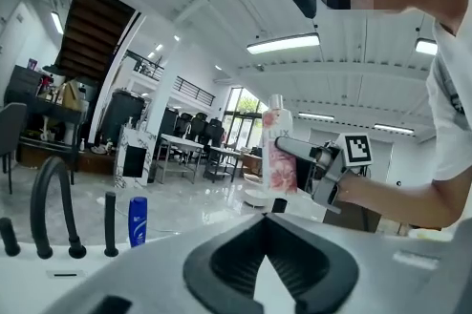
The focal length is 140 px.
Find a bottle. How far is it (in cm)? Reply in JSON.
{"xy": [278, 164], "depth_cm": 27.6}
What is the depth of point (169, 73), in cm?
215.9
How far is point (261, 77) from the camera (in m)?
3.677
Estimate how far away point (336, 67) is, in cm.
222.4
